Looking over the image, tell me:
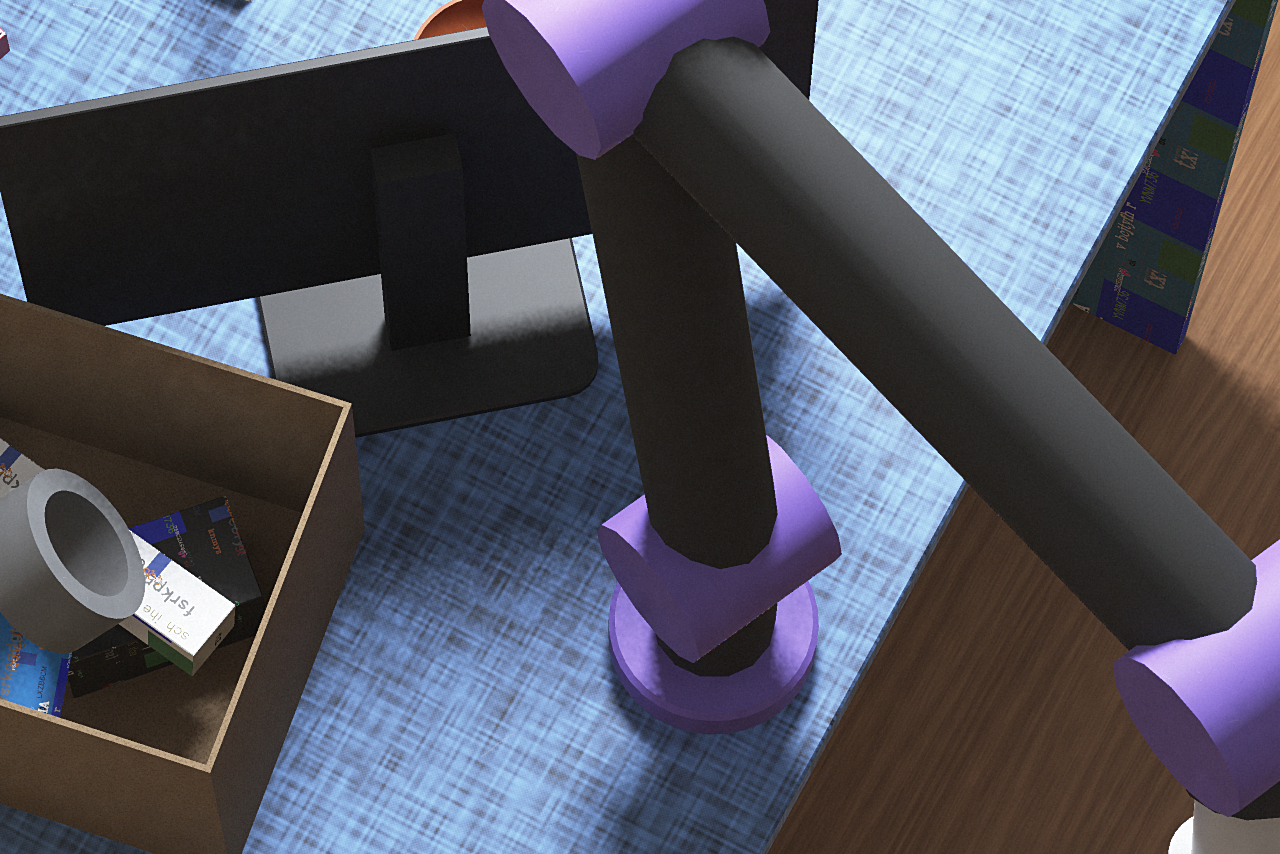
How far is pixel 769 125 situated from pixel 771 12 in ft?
1.564

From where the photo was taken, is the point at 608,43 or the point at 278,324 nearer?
the point at 608,43

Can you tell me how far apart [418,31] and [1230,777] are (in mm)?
1050

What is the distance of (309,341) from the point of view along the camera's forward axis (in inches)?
138.86

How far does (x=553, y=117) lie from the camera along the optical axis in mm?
2810

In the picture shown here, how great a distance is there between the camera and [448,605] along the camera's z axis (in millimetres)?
3466

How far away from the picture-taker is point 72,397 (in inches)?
135.00

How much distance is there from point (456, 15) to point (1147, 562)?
0.989m

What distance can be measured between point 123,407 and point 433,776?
12.53 inches

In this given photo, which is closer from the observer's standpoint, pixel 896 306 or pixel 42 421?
pixel 896 306

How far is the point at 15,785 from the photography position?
132.23 inches

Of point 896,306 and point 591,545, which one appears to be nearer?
point 896,306

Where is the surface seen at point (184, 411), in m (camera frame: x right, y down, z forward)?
(-0.298, -0.010, 3.384)

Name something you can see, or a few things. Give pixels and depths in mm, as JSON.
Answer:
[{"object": "monitor", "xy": [336, 219], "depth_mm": 3375}]

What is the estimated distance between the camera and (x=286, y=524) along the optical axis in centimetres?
348.4

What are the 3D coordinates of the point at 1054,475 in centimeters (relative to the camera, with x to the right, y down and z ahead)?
(22.2, 2.6, 276.6)

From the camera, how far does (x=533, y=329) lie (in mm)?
3532

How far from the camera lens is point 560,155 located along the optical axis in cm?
335.7
